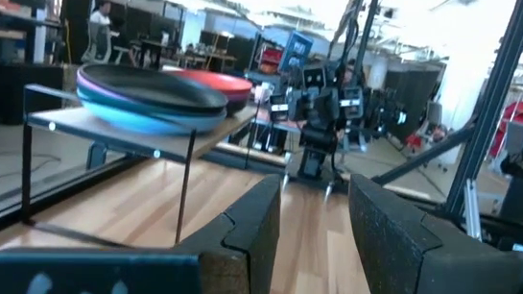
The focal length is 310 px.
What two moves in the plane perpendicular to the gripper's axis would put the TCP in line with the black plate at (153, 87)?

0.224 meters to the left, 0.040 meters down.

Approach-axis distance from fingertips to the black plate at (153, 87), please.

~0.376 meters.

